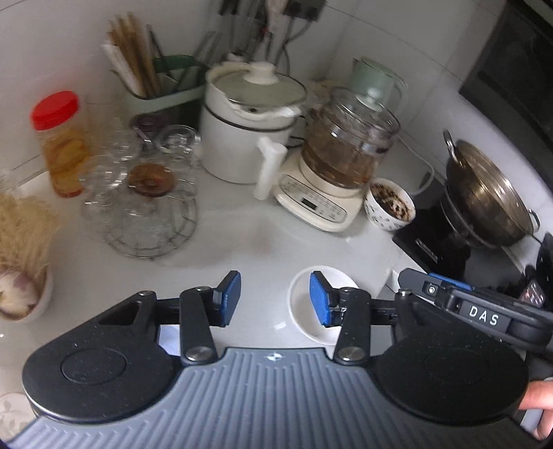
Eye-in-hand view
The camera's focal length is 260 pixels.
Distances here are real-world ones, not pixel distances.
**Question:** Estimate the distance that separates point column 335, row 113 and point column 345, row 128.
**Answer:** Around 3.0cm.

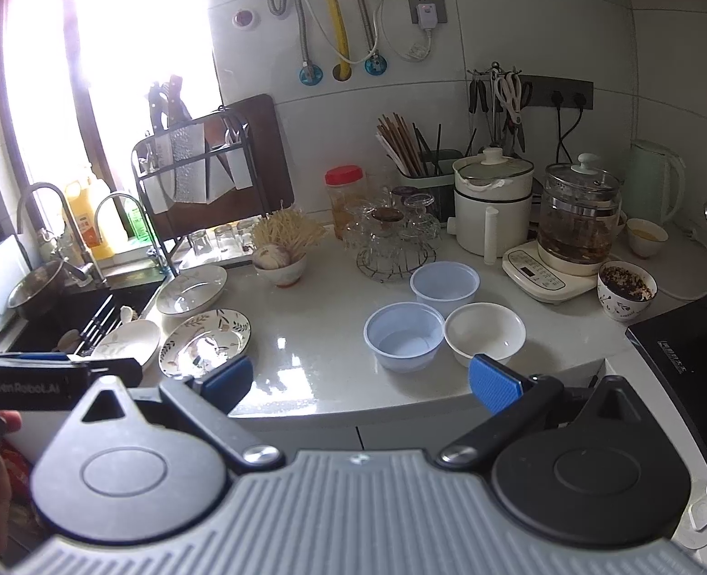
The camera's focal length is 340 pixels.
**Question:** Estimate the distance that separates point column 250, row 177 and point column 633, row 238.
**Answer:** Around 87.4cm.

